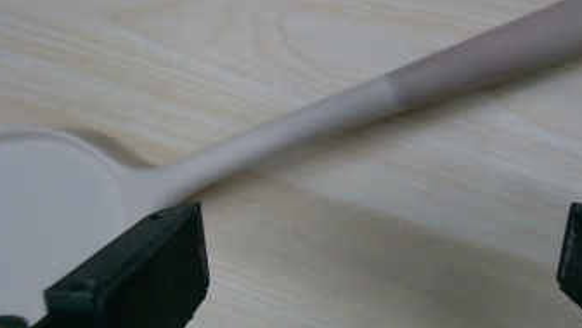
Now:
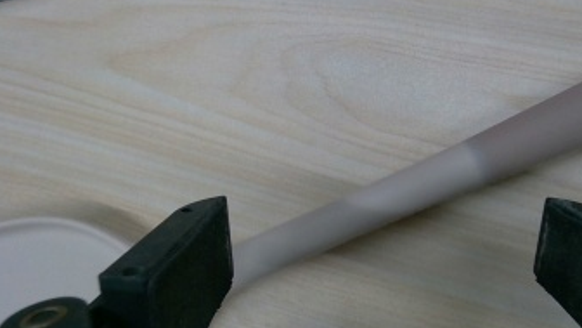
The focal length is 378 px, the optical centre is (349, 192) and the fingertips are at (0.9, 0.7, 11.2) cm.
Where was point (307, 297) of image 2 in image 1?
[253, 208]
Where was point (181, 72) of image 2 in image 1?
[170, 26]
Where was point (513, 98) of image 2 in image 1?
[433, 50]
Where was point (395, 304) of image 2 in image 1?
[326, 216]
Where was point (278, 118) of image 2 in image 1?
[245, 64]
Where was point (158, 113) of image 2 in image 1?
[147, 58]
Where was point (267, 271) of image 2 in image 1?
[213, 182]
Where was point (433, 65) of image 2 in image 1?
[373, 24]
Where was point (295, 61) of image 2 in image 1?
[263, 20]
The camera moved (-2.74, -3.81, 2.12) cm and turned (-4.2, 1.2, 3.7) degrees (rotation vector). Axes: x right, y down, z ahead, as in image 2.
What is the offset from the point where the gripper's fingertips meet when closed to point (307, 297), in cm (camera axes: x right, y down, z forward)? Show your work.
Same point in image 1: (253, 208)
Lens distortion: small
Without the rotation = (253, 208) rotated by (4.2, -1.2, -3.7) degrees = (245, 187)
Shift in y = 187 - 297 = -110 px
Pixels from centre = 187 - 192 = -5 px
Depth = (focal length × move down - pixels from centre × move ahead) / shift = (378 × (-3.81) - (-5) × 2.12) / (-110) = (-1440.18 - (-10.6)) / (-110) = -1429.58 / (-110) = 13.0 cm
Right of the camera = (x - centre x) × depth / focal length = (307 - 349) × 13.0 / 378 = -1.4 cm
Down from the camera = (y - centre y) × depth / focal length = (297 - 192) × 13.0 / 378 = 3.6 cm
Offset = (right, down, depth) - fingertips = (-1.4, 3.6, 13.0) - (0.9, 0.7, 11.2) = (-2.3, 2.9, 1.8) cm
Would closing now pinch that exact spot? no
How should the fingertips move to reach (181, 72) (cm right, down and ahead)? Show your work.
Same point in image 1: (170, 26)
Lens distortion: small
Without the rotation = (170, 26) rotated by (4.2, -1.2, -3.7) degrees = (142, 3)
Shift in y = 3 - 72 = -69 px
Pixels from centre = 3 - 192 = -189 px
Depth = (focal length × move down - pixels from centre × move ahead) / shift = (378 × (-3.81) - (-189) × 2.12) / (-69) = (-1440.18 - (-400.68)) / (-69) = -1039.5 / (-69) = 15.1 cm
Right of the camera = (x - centre x) × depth / focal length = (181 - 349) × 15.1 / 378 = -6.7 cm
Down from the camera = (y - centre y) × depth / focal length = (72 - 192) × 15.1 / 378 = -4.8 cm
Offset = (right, down, depth) - fingertips = (-6.7, -4.8, 15.1) - (0.9, 0.7, 11.2) = (-7.6, -5.5, 3.9) cm
Would closing now pinch that exact spot? no
